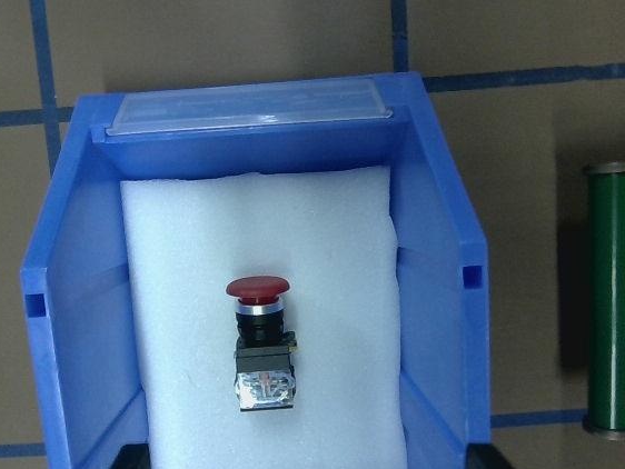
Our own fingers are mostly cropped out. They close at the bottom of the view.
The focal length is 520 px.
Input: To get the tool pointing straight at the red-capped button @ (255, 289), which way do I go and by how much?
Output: I'd say 2.3 cm left and 3.0 cm up.
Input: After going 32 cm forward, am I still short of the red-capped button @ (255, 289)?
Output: nope
